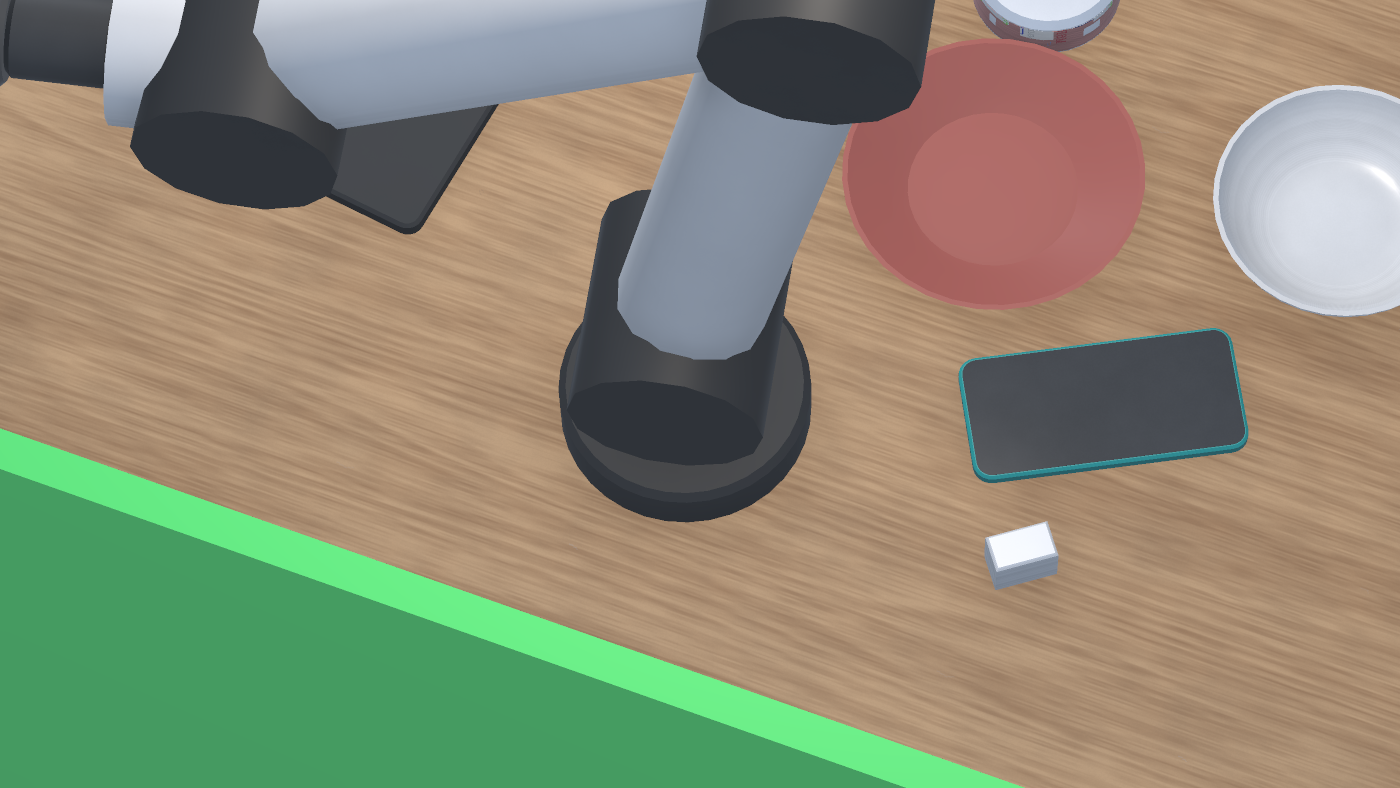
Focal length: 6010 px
what is distance of the block @ 1021,555 to the camera
Give it in meters. Digits only. 3.24
what is distance of the phone @ 1103,405 to the camera
Give it in meters. Digits only. 3.30
what is distance of the plate @ 997,177 to the camera
Give it in meters. Digits only. 3.36
what is distance of the bowl @ 1317,200 to the camera
Give it in meters. Digits only. 3.35
what is distance of the surface at 1059,228 to the camera
Give it in meters. Digits only. 3.35
